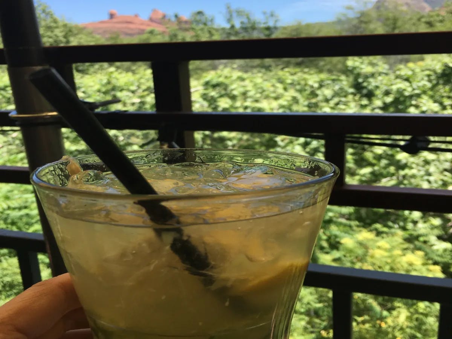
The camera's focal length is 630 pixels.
**the depth at the black straw located at column 118, row 165, in millimeters? Reply in plain English.**
It's 201 millimeters away.

**Please give distance of the black straw located at column 118, row 165 from the glass rim located at column 194, row 196. Give it in millimeters. Reply in plain English.**
It comes to 29 millimeters.

**Say the depth of the glass rim located at column 194, row 196. Give it in millimeters. Reply in plain English.**
It's roughly 190 millimeters from the lens.

**Checking: how far is the spot at pixel column 106, row 200 from my camera right now, in millimeters? Reply in plain English.**
The camera is 193 millimeters from the spot at pixel column 106, row 200.

